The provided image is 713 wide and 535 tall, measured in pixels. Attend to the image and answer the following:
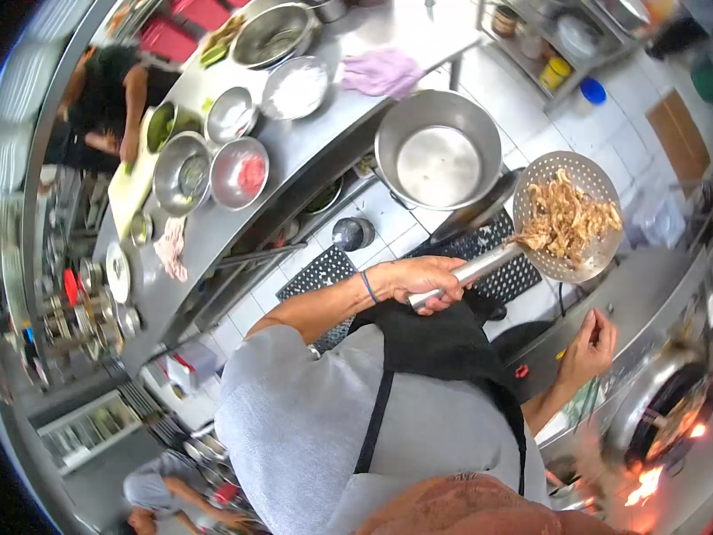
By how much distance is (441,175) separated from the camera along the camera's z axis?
97.8 centimetres

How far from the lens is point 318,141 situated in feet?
1.905

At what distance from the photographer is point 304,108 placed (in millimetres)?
533

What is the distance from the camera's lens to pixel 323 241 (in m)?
1.483

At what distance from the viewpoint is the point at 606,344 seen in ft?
0.822

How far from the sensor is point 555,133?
1052 millimetres

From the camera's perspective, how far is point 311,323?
42.5 centimetres

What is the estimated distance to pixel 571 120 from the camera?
0.975 m

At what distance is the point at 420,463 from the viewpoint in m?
0.162

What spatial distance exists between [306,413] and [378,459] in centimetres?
6.1

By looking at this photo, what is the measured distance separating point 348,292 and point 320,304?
0.156 feet

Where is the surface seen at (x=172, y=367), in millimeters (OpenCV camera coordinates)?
(-1403, 758, 1636)

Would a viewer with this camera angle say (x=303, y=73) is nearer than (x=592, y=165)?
No

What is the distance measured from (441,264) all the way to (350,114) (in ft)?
1.285

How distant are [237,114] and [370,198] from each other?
84.3 cm

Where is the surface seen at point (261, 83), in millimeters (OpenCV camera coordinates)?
(-236, -428, 516)

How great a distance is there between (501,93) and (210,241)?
61.91 inches

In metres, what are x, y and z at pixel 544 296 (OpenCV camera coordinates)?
(0.943, 0.157, 1.153)

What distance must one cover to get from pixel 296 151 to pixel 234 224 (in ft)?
0.872

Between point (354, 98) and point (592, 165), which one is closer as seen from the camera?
point (592, 165)
